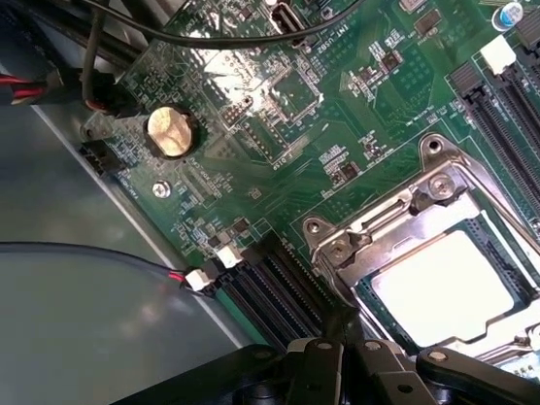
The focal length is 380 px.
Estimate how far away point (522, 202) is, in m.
0.134
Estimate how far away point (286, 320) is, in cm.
17.4
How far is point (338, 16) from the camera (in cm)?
11.2
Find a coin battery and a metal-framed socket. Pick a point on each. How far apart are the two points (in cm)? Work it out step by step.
Coin battery: at (170, 130), depth ≈ 15.4 cm
Metal-framed socket: at (388, 224), depth ≈ 14.4 cm
Offset in the image plane ≈ 9.4 cm
Depth offset = 15.4 - 14.4 = 1.0 cm
Total distance = √(offset in the image plane² + depth offset²) = √(9.4² + 1.0²) = 9.5 cm
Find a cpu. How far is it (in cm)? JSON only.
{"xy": [442, 285], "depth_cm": 14.6}
